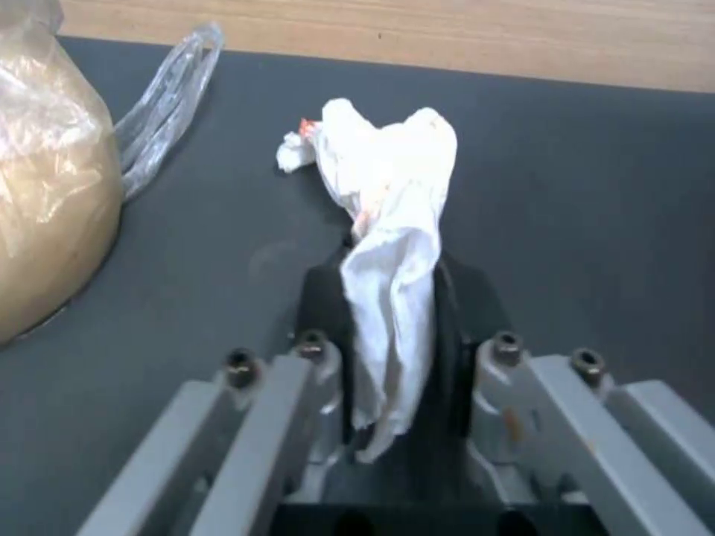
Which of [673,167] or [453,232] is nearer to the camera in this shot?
[453,232]

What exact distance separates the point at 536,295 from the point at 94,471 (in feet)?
0.434

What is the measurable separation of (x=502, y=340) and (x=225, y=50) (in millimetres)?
166

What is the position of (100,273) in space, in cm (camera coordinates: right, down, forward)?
(-8.0, 0.1, 11.1)

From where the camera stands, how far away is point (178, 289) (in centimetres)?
11.1

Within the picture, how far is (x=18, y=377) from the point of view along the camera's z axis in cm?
9.4

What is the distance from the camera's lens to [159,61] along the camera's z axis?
16.9cm

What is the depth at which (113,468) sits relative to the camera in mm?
87

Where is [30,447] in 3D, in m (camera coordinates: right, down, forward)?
(-0.079, 0.032, 0.087)

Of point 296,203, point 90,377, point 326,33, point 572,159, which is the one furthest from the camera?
point 326,33

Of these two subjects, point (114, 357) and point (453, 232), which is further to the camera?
point (453, 232)

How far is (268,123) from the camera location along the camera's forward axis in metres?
0.155

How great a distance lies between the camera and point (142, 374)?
9.8cm

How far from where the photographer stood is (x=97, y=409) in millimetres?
92

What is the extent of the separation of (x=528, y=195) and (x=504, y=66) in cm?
8.4

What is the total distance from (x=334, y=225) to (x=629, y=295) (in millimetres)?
106

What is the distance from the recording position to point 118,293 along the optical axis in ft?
0.356
